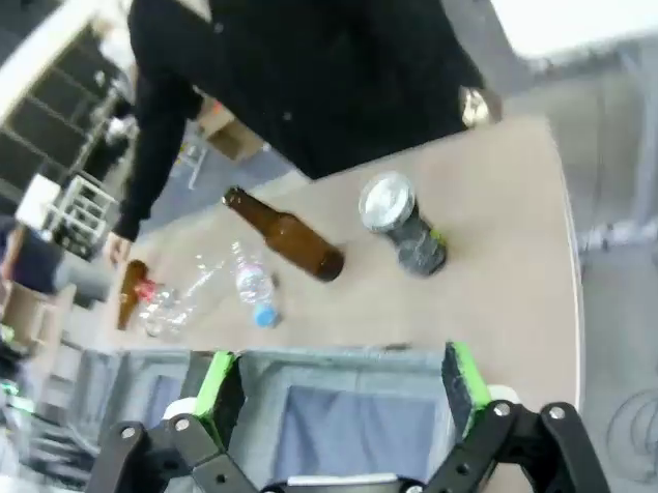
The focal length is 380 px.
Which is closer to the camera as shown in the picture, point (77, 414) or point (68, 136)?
point (77, 414)

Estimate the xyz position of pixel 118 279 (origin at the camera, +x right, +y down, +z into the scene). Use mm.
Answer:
(-660, 100, 1051)

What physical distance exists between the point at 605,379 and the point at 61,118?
5990 millimetres

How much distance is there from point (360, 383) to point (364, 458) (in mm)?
87

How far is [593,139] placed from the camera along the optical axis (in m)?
1.240

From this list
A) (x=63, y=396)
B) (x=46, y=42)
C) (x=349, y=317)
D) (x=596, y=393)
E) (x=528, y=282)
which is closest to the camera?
(x=528, y=282)

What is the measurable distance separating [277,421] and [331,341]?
0.421 feet

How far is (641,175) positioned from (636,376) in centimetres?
59.2

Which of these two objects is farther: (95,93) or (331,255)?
(95,93)

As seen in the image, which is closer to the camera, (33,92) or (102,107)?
(33,92)

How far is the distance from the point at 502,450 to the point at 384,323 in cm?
35.8

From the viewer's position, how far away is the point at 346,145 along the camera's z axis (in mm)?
669

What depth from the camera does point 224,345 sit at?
1.971 ft

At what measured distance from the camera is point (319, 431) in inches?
16.28

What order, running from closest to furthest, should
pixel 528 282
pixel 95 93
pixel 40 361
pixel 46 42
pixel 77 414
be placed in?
1. pixel 528 282
2. pixel 77 414
3. pixel 40 361
4. pixel 46 42
5. pixel 95 93

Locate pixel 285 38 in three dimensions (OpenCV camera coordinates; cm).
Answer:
(-6.6, -31.4, 50.6)

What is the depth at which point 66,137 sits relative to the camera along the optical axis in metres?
4.310

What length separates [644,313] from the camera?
2.857 feet

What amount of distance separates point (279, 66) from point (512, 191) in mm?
393

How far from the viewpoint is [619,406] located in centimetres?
80.3

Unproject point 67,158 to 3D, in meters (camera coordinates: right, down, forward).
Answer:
(-3.859, -1.314, 4.519)

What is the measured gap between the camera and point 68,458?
5.328 feet

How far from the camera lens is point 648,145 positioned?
25.89 inches
